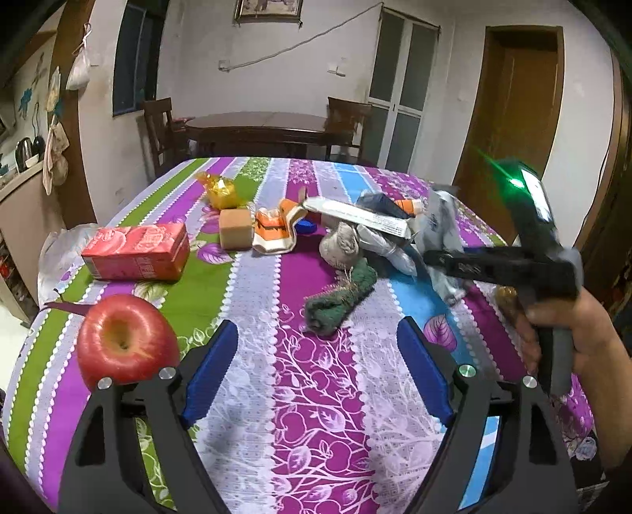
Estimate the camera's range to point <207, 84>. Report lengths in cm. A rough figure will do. 166
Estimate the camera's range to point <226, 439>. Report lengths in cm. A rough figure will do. 12
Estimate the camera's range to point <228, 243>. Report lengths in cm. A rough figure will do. 27
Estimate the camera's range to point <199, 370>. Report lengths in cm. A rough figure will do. 7
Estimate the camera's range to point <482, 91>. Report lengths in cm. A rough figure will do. 136
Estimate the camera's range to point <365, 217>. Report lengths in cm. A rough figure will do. 25
